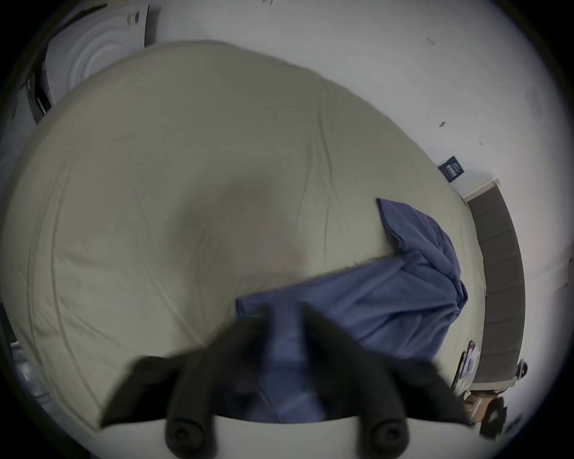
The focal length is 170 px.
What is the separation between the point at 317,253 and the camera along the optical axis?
0.616 feet

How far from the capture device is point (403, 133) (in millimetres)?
613

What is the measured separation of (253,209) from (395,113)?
831mm

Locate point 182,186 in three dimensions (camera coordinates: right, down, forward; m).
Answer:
(-0.117, -0.048, 0.163)

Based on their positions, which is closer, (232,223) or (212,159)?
(232,223)

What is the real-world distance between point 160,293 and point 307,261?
0.15m

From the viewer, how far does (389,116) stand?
1.905 feet

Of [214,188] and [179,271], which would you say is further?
[214,188]

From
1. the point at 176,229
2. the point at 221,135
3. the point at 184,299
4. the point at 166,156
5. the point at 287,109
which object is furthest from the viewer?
the point at 287,109

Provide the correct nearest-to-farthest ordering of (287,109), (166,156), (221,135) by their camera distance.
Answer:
(166,156)
(221,135)
(287,109)

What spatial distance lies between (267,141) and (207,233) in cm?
18.1

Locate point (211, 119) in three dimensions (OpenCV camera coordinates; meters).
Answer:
(-0.131, -0.190, 0.233)

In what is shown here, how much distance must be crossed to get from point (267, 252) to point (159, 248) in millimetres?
105

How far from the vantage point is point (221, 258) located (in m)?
0.15

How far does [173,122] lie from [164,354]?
0.32 metres

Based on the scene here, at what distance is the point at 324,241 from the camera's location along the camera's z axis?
198 mm

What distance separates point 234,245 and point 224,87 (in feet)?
1.44

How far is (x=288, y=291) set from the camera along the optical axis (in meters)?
0.16

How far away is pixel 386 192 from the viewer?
1.046 feet

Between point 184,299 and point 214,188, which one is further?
point 214,188

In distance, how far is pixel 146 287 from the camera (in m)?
0.11

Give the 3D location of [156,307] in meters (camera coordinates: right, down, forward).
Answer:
(-0.110, 0.065, 0.106)

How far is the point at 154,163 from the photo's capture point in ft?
0.53
